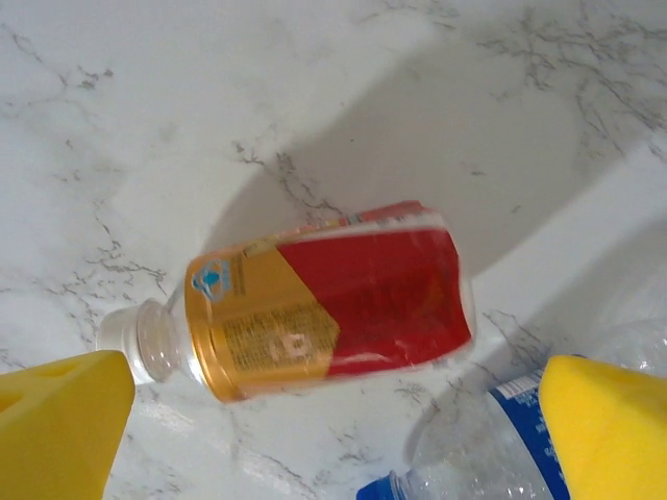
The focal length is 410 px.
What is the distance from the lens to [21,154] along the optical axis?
0.591ft

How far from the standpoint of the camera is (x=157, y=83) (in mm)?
181

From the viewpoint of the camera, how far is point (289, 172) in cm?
18.5

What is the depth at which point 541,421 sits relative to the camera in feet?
0.51

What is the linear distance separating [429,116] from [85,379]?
16.6cm

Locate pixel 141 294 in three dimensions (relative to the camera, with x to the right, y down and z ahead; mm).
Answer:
(-87, 21, 185)

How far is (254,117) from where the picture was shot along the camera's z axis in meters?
0.18

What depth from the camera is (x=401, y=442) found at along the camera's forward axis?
0.19 metres

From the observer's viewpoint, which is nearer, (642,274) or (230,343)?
(230,343)

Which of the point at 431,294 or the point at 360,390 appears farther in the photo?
the point at 360,390

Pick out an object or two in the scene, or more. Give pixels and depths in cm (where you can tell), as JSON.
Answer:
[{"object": "red-and-orange-labelled bottle", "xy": [334, 302], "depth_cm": 12.3}, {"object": "blue-capped bottle", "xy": [489, 448]}]

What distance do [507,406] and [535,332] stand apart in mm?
45

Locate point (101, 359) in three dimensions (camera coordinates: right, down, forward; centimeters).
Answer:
(-4.8, 2.3, 8.5)

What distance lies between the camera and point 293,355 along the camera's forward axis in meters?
0.12

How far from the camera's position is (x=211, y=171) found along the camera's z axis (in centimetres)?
18.4

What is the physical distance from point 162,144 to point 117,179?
0.085ft

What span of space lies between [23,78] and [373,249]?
0.574 ft

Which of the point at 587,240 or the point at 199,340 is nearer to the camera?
the point at 199,340
